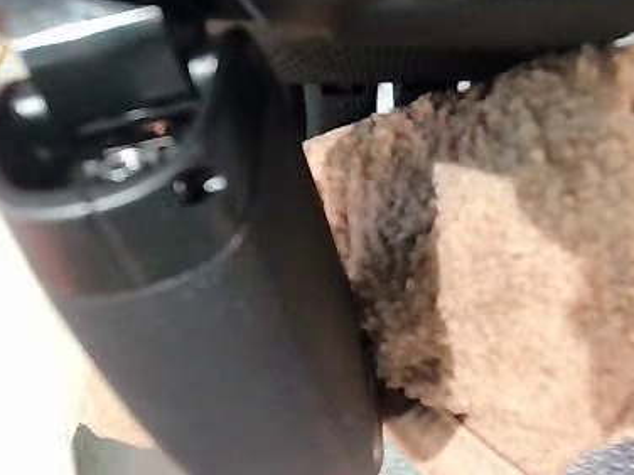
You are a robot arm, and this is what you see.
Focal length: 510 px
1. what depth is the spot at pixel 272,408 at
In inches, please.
Approximately 2.5 inches.
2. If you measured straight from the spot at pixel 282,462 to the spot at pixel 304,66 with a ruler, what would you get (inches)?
Approximately 2.0 inches.
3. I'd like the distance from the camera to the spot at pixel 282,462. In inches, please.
Approximately 2.7 inches.
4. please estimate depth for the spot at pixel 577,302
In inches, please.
Approximately 2.4 inches.
